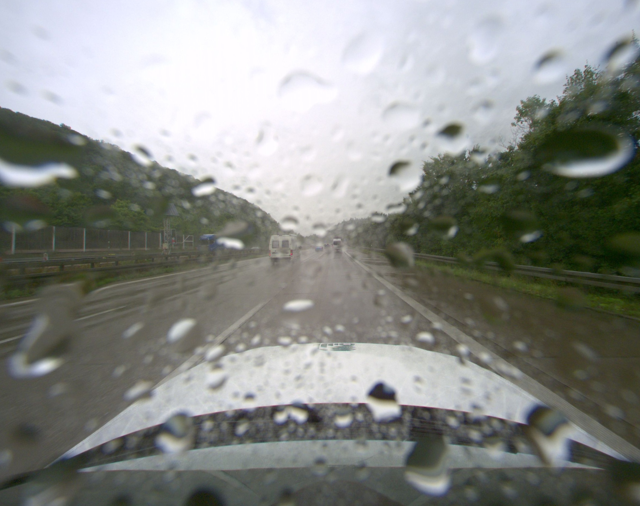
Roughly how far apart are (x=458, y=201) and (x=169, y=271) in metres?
21.2

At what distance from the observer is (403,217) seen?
1345 inches

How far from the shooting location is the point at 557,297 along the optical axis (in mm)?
6721

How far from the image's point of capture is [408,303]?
6834 millimetres

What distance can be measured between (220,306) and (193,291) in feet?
11.1

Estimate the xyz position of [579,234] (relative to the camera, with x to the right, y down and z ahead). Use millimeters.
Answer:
(10601, -745, 10209)

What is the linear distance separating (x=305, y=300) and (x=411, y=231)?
28481 millimetres

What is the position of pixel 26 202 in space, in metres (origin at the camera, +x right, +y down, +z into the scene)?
(-35.49, -6.12, 32.97)

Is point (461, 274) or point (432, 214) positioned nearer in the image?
point (461, 274)

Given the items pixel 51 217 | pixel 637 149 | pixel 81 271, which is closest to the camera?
pixel 637 149

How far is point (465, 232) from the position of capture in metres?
19.2

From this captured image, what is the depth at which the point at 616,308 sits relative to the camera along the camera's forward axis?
5333 mm

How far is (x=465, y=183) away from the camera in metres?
19.9

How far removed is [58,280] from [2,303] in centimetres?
224

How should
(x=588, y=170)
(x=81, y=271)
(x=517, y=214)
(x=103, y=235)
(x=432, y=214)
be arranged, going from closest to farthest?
(x=588, y=170), (x=81, y=271), (x=517, y=214), (x=432, y=214), (x=103, y=235)

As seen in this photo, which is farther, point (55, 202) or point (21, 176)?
point (21, 176)

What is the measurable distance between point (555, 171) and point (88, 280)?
68.8ft

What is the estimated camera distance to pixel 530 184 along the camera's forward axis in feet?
50.3

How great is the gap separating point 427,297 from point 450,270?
6584mm

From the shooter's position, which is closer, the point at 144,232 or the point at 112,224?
the point at 112,224

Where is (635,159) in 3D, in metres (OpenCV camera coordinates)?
(10.72, -3.15, 8.35)

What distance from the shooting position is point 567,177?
10.6 meters

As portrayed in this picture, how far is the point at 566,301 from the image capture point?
6.25 meters
